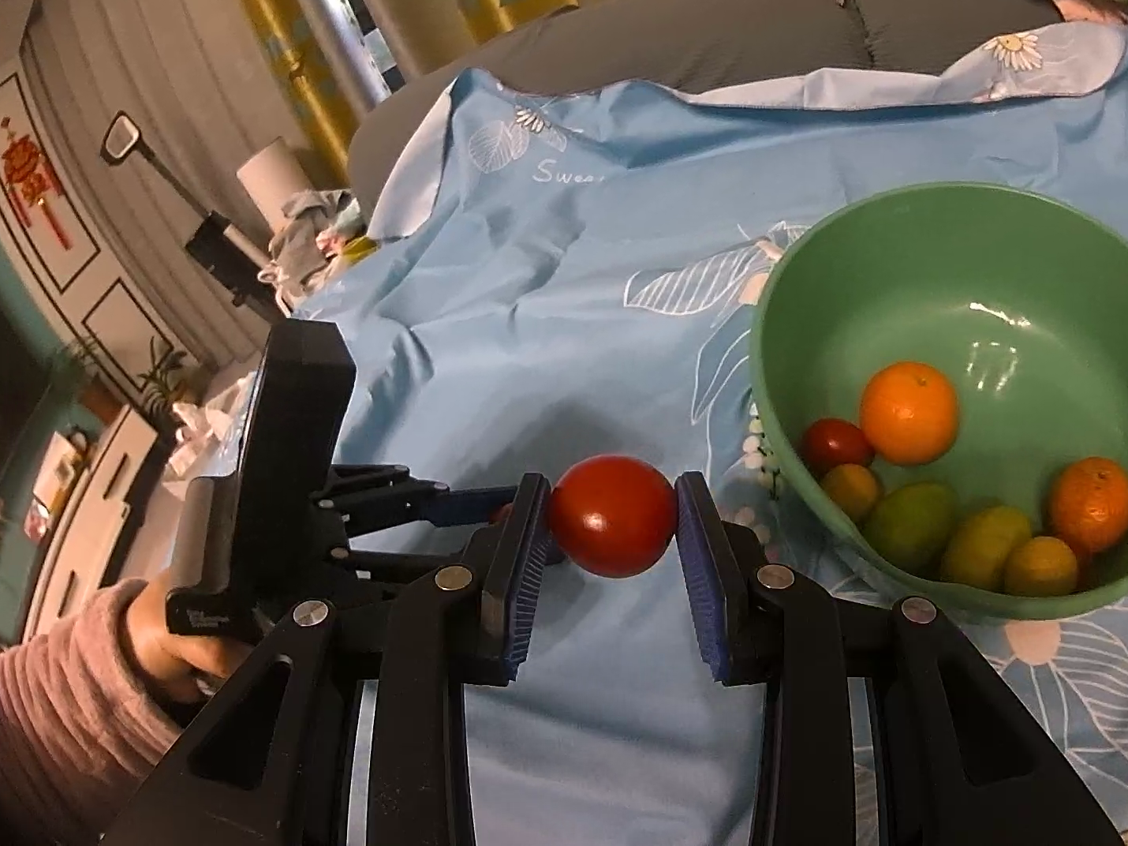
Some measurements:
**In the camera's view, should the gripper head left or right to get from the small tomato @ column 836, row 443 to the larger red tomato @ column 612, row 515?**
left

**If a strip of tape covers one side edge of the picture far enough to hide the small tomato @ column 836, row 443 but not the larger red tomato @ column 612, row 515, which edge is it on: right or left?**
right

**Adding atmospheric haze in post, where far objects fade toward gray, which of the larger red tomato @ column 612, row 515 or the small tomato @ column 836, row 443 would keep more of its original color?**
the larger red tomato

**Would the larger red tomato @ column 612, row 515 need a longer hook than the small tomato @ column 836, row 443 to pull it in to the camera?**
no

